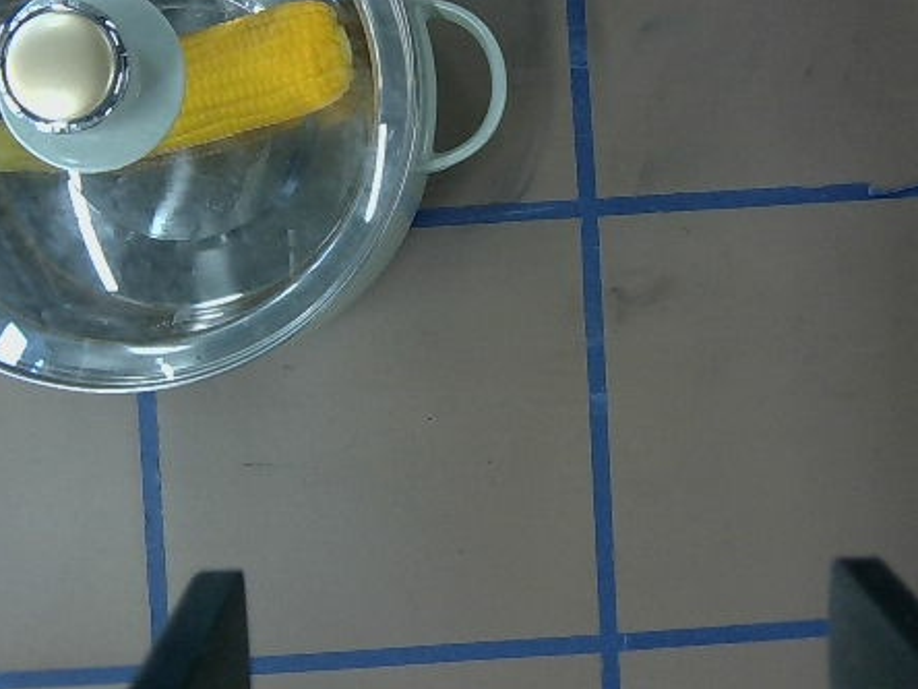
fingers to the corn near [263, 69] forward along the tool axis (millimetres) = 267
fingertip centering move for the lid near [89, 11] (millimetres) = left 137, up 117
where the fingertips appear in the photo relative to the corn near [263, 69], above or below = below
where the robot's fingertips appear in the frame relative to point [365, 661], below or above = above
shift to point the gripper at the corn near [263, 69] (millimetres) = left 98, up 104
